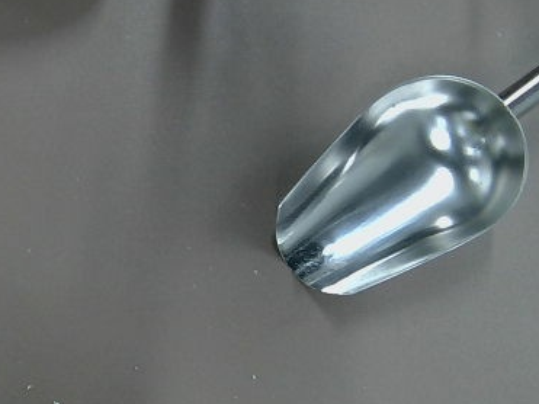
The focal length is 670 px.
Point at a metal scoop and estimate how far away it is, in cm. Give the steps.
Position in the image: (423, 173)
Opposite edges: (431, 77), (500, 216)
Apparent size = √((500 - 431)² + (216 - 77)²) = 155 px
Physical size ≈ 8.9 cm
Depth = focal length × physical size / apparent size = 670 × 8.9 / 155 = 38.5 cm
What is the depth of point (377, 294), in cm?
40.6
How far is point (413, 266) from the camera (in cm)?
40.9
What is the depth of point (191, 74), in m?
0.44
